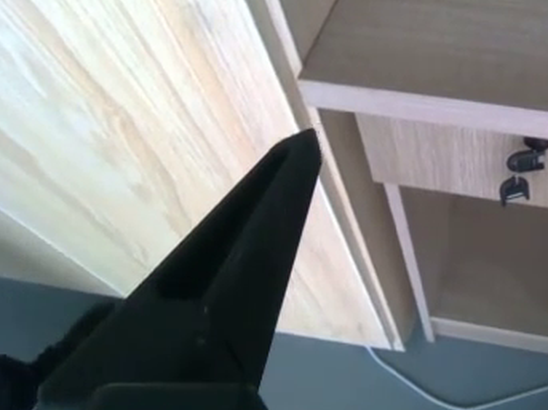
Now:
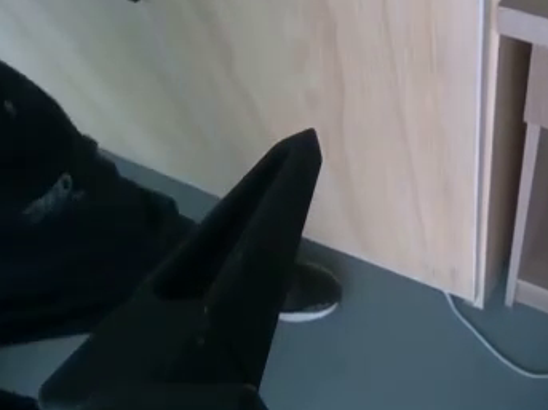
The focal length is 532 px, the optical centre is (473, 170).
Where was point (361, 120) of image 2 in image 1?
[203, 205]
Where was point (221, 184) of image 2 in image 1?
[85, 281]
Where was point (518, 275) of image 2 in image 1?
[430, 314]
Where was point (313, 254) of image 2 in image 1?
hidden
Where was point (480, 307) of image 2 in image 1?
[400, 349]
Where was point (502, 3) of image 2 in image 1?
[302, 75]
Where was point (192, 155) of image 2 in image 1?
[39, 259]
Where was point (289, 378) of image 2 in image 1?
out of view
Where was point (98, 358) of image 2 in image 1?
on the gripper
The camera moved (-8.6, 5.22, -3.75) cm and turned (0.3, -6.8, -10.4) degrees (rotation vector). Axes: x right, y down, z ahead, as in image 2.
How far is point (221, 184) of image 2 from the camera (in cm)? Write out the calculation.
Same point in image 1: (85, 281)
Lens distortion: small
With the camera's turn undone = (85, 281) rotated by (-0.3, 6.8, 10.4) degrees = (161, 214)
Parallax in x = 161 - 221 = -60 px
Pixels from centre = 161 - 473 = -312 px
Depth = (focal length * move right - pixels from centre * move ahead) / parallax = (532 * (-8.6) - (-312) * (-3.75)) / (-60) = (-4575.2 - 1170) / (-60) = -5745.2 / (-60) = 95.8 cm
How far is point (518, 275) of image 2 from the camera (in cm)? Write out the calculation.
Same point in image 1: (430, 314)
Lens distortion: small
With the camera's turn undone = (430, 314) rotated by (-0.3, 6.8, 10.4) degrees = (467, 312)
Parallax in x = 467 - 518 = -51 px
Pixels from centre = 467 - 473 = -6 px
Depth = (focal length * move right - pixels from centre * move ahead) / parallax = (532 * (-8.6) - (-6) * (-3.75)) / (-51) = (-4575.2 - 22.5) / (-51) = -4597.7 / (-51) = 90.2 cm
